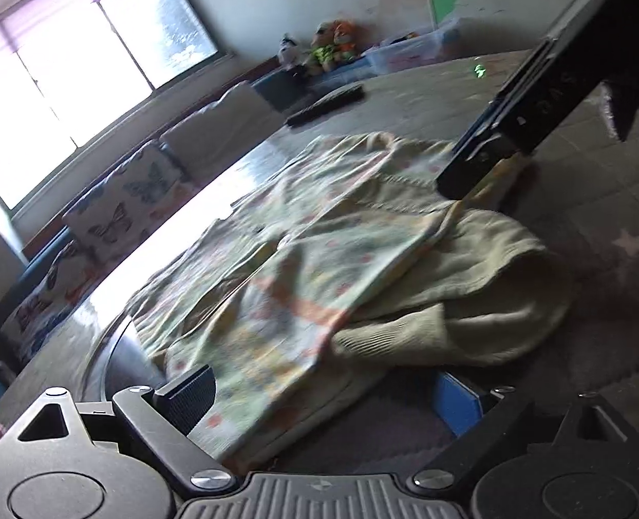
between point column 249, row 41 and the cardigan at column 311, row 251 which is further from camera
The more distant is point column 249, row 41.
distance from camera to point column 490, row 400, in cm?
10 centimetres from the camera.
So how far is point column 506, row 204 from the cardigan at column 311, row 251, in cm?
14 centimetres
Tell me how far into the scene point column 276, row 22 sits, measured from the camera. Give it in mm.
Looks like 2187 millimetres.
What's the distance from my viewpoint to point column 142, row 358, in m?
Around 0.31 metres.
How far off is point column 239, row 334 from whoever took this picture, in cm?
It's about 23 centimetres away.
